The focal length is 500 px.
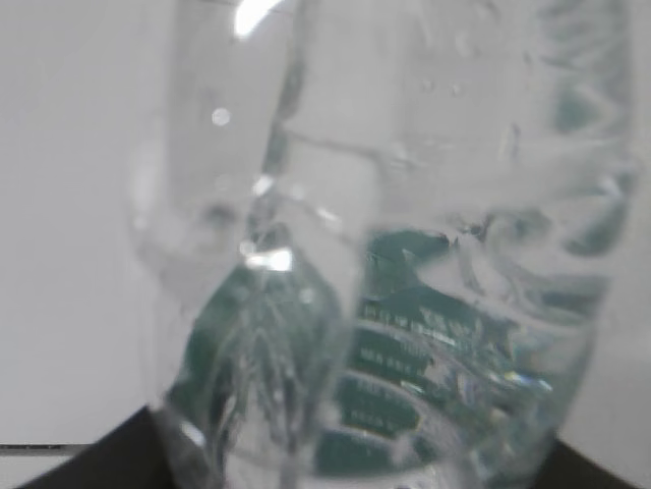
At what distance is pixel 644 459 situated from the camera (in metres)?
0.162

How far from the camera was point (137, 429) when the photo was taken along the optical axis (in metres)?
0.078

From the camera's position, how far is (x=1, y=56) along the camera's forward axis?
11.81 inches

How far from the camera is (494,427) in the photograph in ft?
0.268

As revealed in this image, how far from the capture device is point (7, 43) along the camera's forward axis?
0.991ft

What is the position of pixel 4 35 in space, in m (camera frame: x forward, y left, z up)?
(0.303, 0.193, 0.116)

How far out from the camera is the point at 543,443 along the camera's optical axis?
0.077 m

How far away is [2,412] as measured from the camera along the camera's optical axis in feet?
0.941

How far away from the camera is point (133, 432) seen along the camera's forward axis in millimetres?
77

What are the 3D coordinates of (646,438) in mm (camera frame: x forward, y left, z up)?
(163, -104, -68)

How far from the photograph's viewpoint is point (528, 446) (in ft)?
0.249
